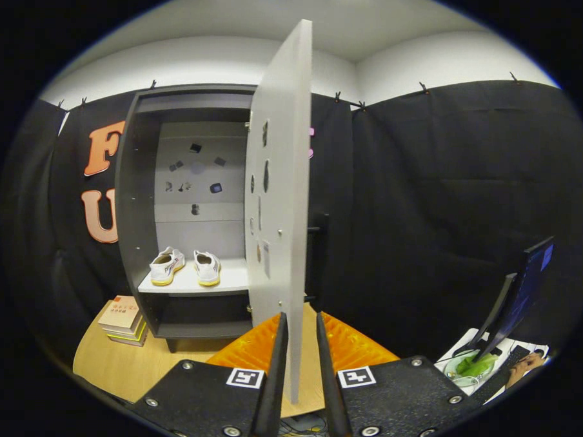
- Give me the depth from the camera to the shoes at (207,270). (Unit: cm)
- 53.0 centimetres
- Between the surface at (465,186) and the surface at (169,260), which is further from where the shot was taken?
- The surface at (465,186)
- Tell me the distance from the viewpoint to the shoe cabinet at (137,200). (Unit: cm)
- 53.0 centimetres
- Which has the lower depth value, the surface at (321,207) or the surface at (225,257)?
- The surface at (225,257)
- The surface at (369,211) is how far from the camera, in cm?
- 121.3 centimetres
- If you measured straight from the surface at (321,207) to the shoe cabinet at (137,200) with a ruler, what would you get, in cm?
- 94.0 centimetres
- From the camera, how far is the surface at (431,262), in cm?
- 85.8 centimetres
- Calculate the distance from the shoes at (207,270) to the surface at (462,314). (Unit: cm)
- 110.1 centimetres
